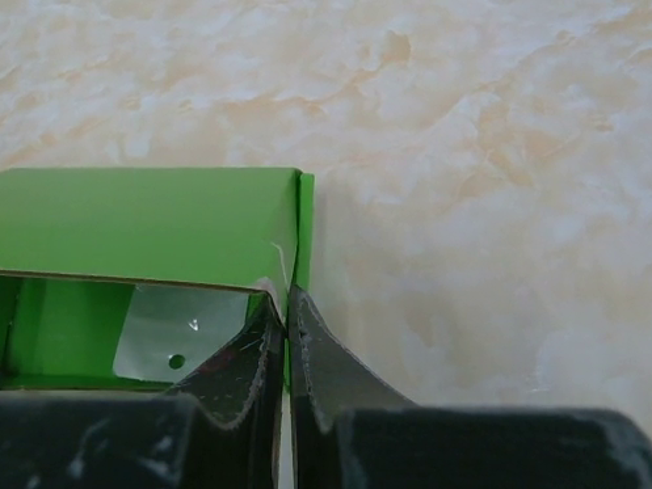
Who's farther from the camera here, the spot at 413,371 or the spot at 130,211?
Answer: The spot at 413,371.
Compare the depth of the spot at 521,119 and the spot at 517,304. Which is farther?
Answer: The spot at 521,119.
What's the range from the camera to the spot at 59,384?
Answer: 19.1 cm.
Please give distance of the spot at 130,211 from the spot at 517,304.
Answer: 14.1 cm.
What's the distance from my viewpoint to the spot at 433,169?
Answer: 22.2 cm.
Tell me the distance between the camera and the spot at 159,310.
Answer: 20.1 cm.
